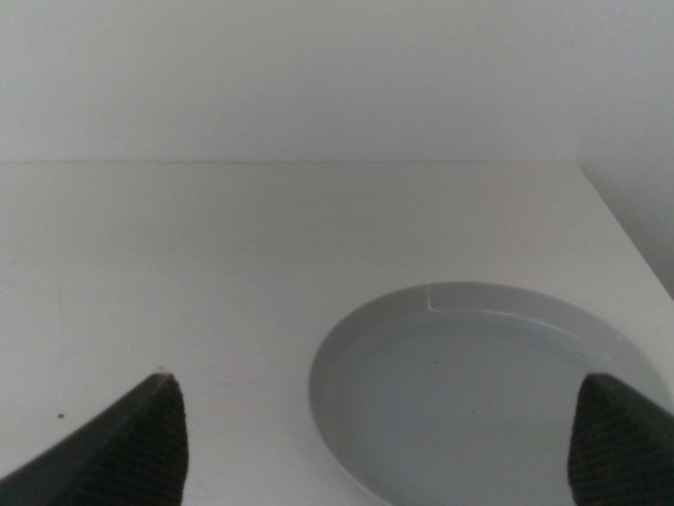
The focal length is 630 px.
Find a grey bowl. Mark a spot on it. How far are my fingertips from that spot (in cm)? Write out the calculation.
Where the fingertips would meet: pixel (375, 427), depth ≈ 11.9 cm
Grey bowl: pixel (493, 387), depth ≈ 35.3 cm
Ahead = object depth - fingertip depth = 35.3 - 11.9 = 23.4 cm
Right of the fingertips ≈ 8.0 cm
Down from the fingertips ≈ 4.0 cm
Straight-line distance = √(ahead² + right² + down²) = √(23.4² + 8.0² + 4.0²) = 25.1 cm
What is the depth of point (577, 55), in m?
0.573
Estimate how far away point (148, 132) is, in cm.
61.5
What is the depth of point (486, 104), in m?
0.597
